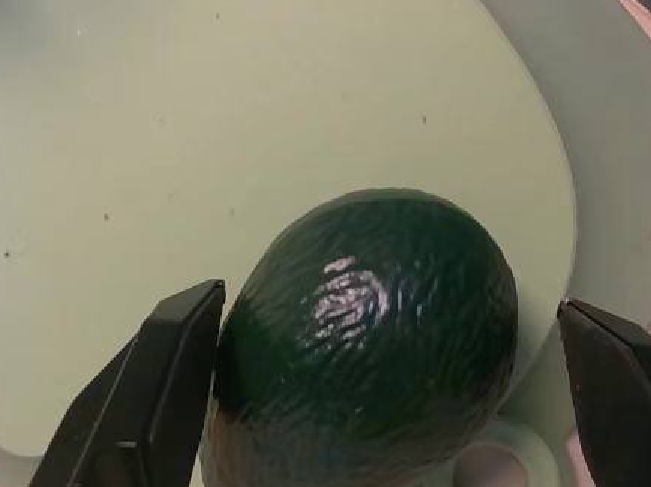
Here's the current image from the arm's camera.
> What's the depth to the avocado located at (357, 384) (millimeters)? Leave out the unit.
92
> How far away from the viewer does the point at (393, 44) sit (millimeters)? Leave out the unit.
158
> The point at (542, 289) is how far from the camera (millimeters)? Leave out the unit.
152
> How far from the point at (179, 129) is the avocado located at (357, 384) (millimeters)? Leave out the unit.
107
> Is the point at (189, 3) or is the point at (326, 415) the farther one from the camera?
point at (189, 3)
> Estimate the distance between the camera and the point at (284, 218). Use millimeters. Leave out the unit.
165
> Determine the distance from the point at (326, 415) to the point at (284, 218). Use millimeters. Leave out the unit.
79
> What's the camera depth reading for the point at (179, 129) (millimeters)? Leave out the unit.
172
